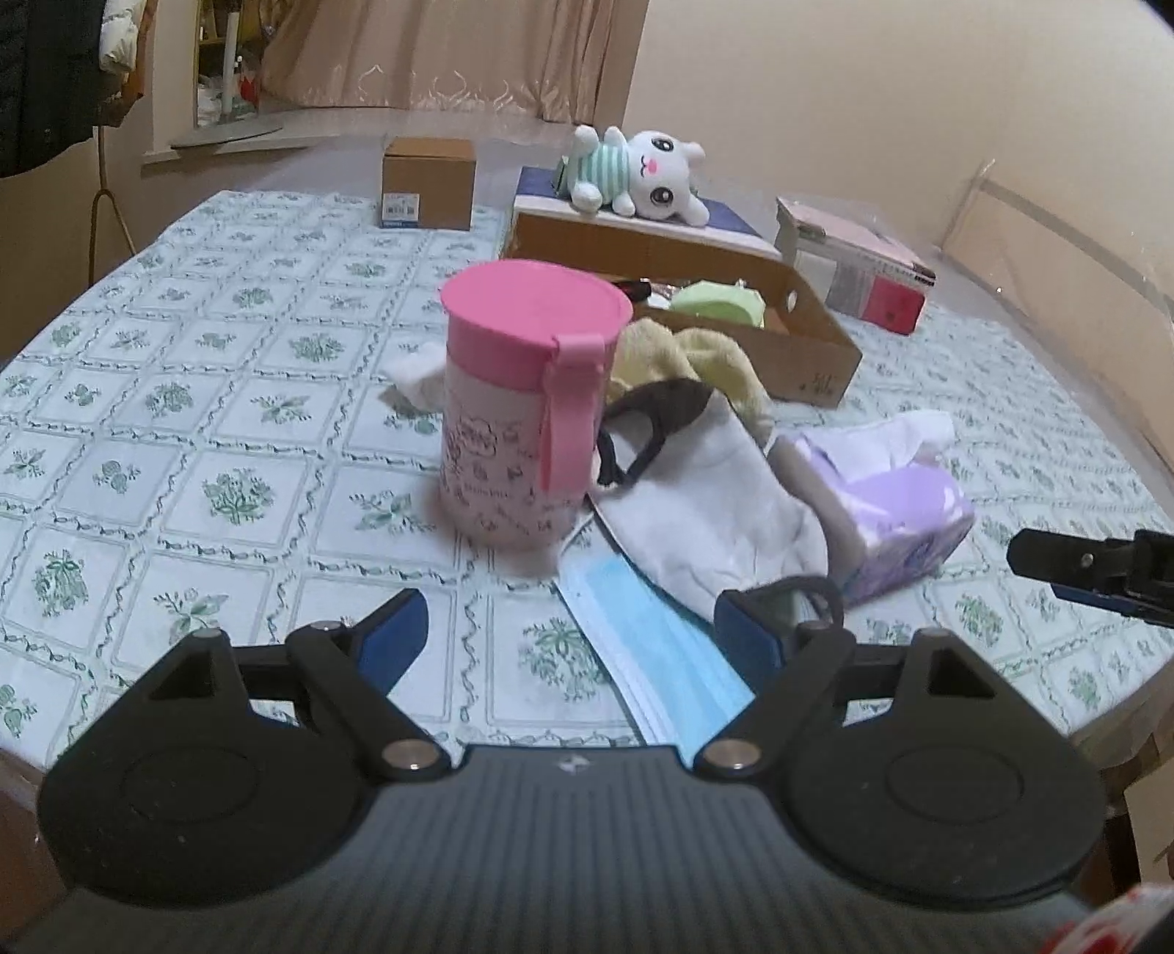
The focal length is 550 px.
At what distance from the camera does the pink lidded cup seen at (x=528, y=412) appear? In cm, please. about 24.3 cm
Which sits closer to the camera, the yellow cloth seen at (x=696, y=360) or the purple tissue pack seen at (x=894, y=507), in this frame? the purple tissue pack
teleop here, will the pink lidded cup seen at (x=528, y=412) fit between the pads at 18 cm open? yes
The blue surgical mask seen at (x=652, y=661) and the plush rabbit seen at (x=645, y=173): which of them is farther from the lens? the plush rabbit
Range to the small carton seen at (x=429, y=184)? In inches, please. about 24.5 in
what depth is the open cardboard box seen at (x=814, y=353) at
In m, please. about 0.443 m
